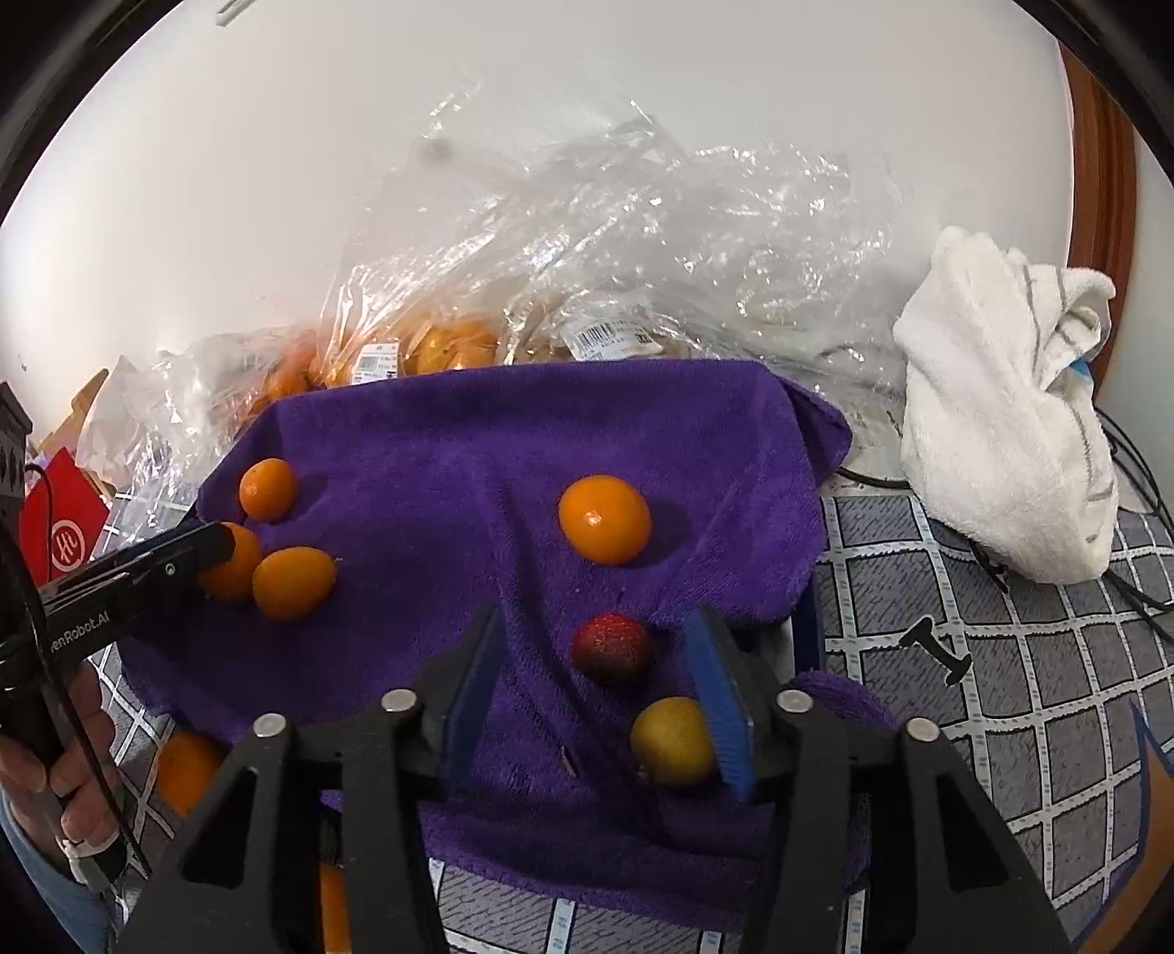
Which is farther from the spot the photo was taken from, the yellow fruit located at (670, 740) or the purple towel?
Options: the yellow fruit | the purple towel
the purple towel
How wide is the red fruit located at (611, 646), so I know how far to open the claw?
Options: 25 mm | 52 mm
25 mm
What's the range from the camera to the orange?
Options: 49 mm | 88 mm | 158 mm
158 mm
